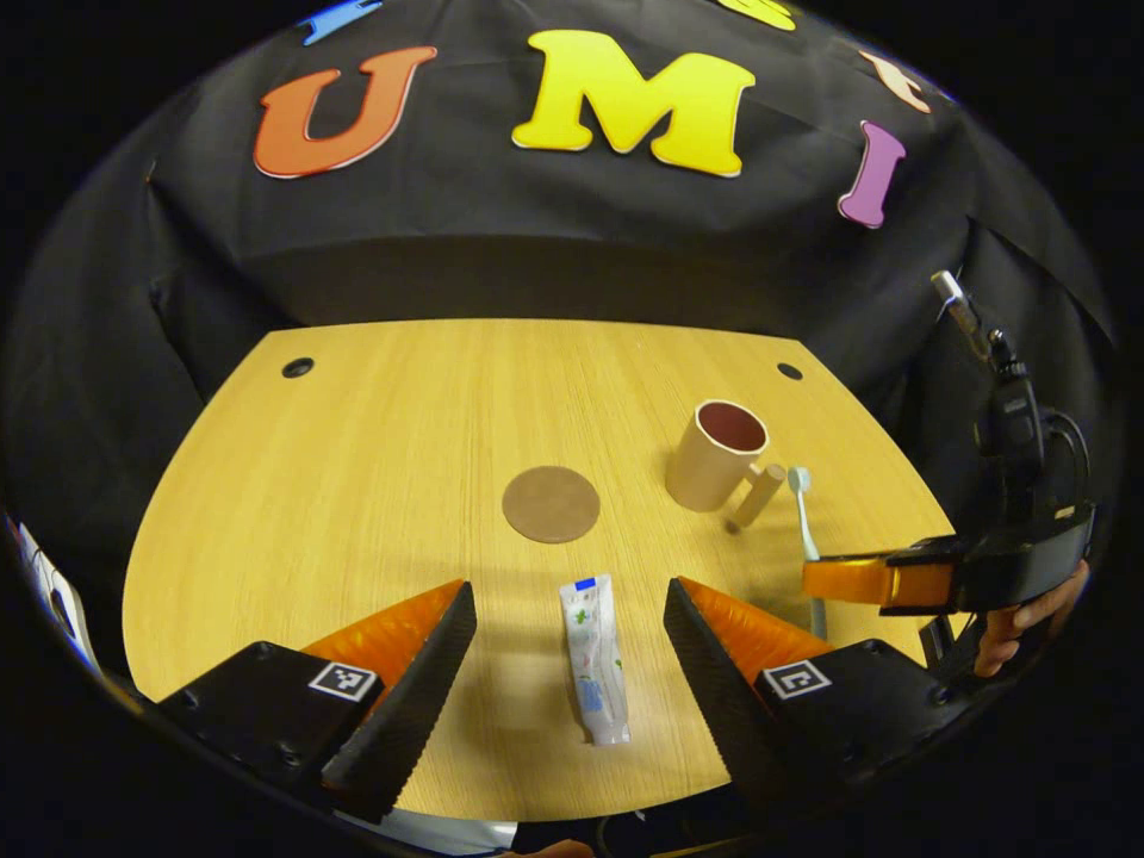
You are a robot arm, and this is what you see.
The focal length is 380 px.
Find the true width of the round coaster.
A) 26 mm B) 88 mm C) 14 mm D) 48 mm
B)
